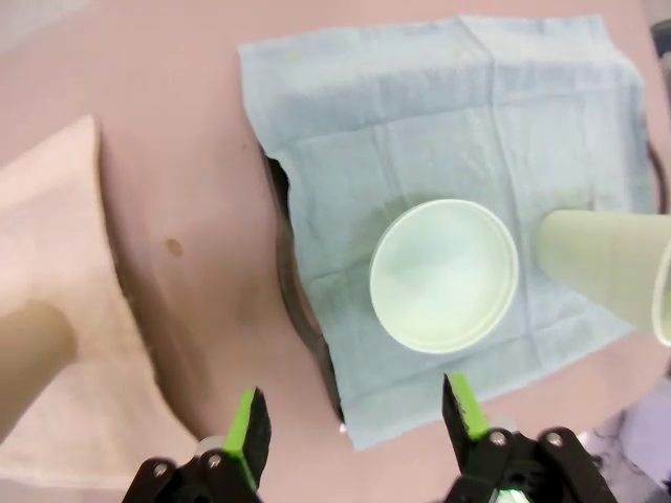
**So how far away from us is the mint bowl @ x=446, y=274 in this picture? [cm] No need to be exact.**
30 cm.

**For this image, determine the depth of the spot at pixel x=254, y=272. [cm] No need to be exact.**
Depth: 30 cm.

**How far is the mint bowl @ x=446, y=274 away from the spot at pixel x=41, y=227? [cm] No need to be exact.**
My estimate is 33 cm.

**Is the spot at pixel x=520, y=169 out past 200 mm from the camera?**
Yes

